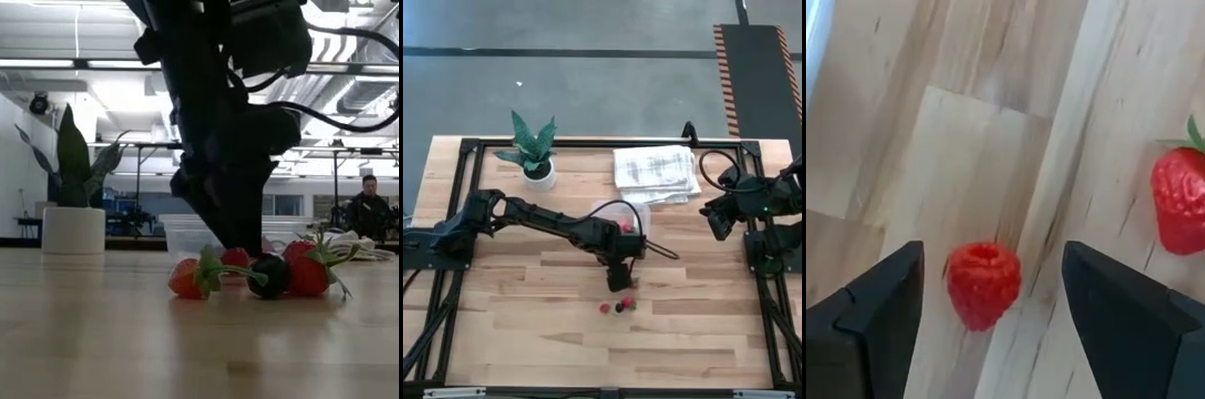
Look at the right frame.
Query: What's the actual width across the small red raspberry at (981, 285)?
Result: About 2.2 cm across.
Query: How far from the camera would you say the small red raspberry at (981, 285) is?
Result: About 11.0 cm.
